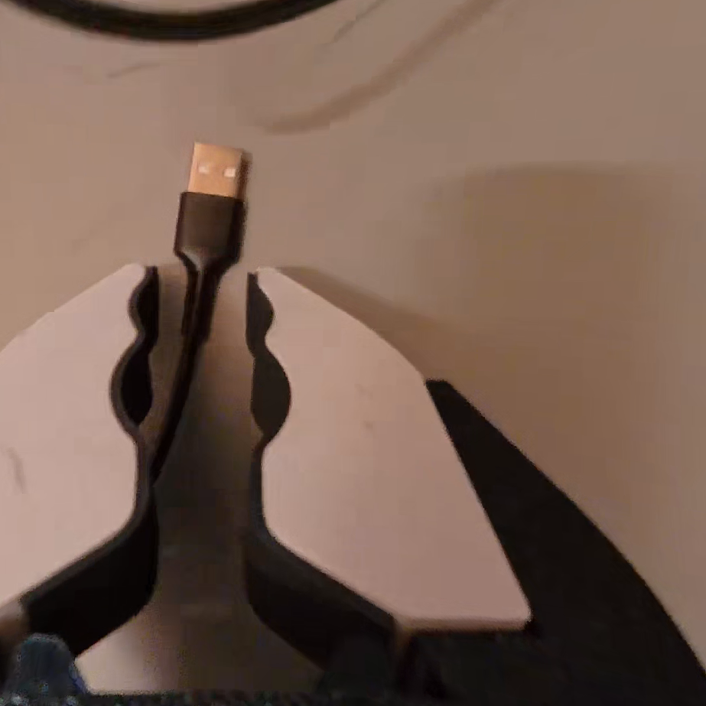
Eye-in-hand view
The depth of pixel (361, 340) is 10.6 cm.
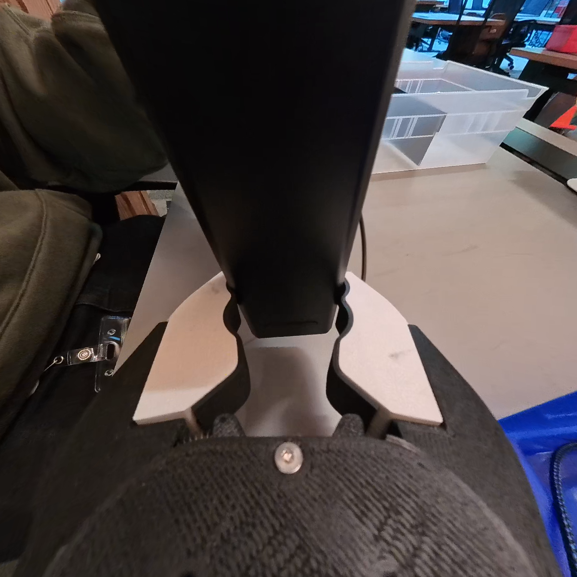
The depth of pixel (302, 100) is 4.9 cm.
